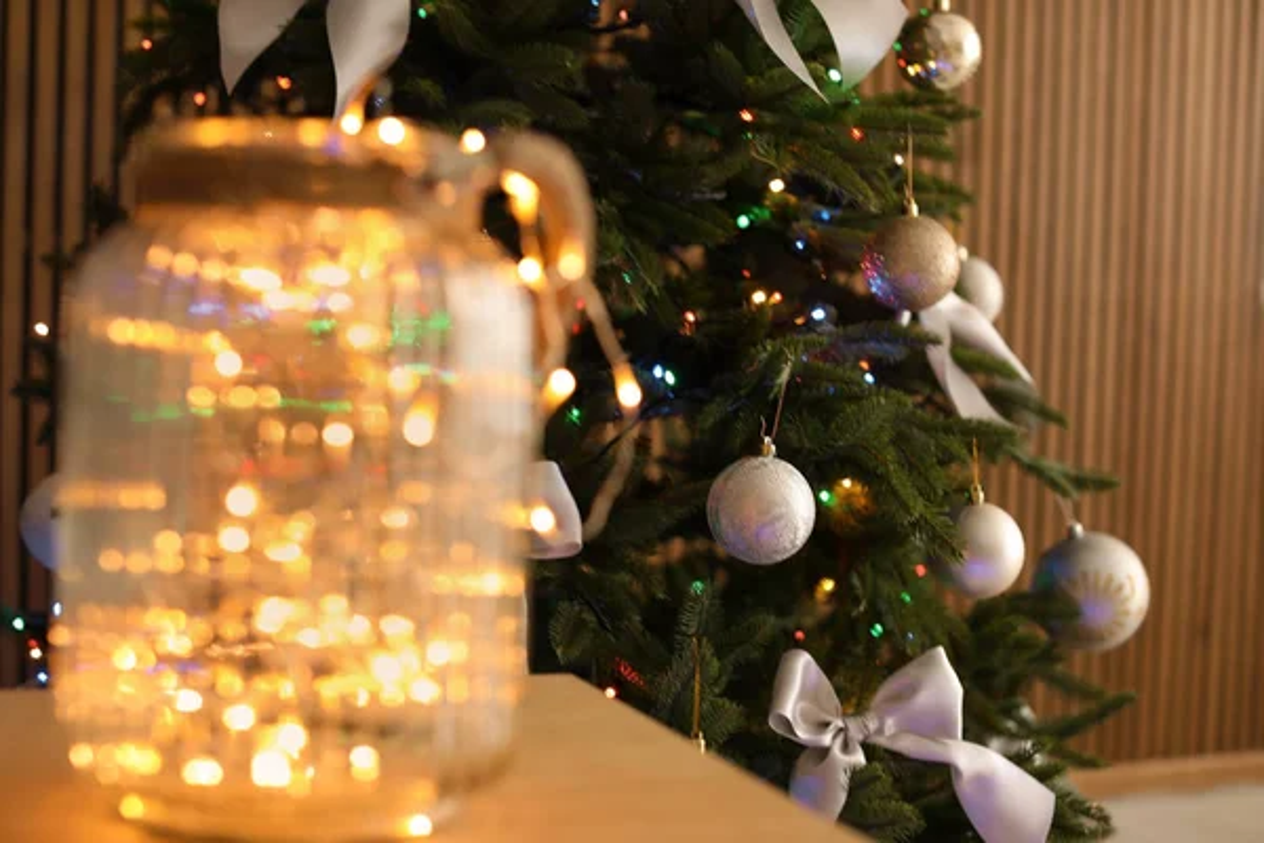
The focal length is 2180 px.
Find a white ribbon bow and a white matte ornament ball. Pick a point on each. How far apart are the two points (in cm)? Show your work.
White ribbon bow: pixel (970, 334), depth ≈ 125.4 cm
White matte ornament ball: pixel (1096, 589), depth ≈ 129.2 cm
Difference across the image ≈ 17.0 cm
Depth difference = 129.2 − 125.4 = 3.8 cm
Straight-line distance = √(difference across the image² + depth difference²) = √(17.0² + 3.8²) = 17.4 cm
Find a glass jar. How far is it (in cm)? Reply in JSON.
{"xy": [306, 479], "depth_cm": 64.8}
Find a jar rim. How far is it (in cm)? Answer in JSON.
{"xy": [291, 163], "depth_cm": 64.7}
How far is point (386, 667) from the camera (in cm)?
65.5
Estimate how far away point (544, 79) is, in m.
1.069
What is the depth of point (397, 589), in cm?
65.4
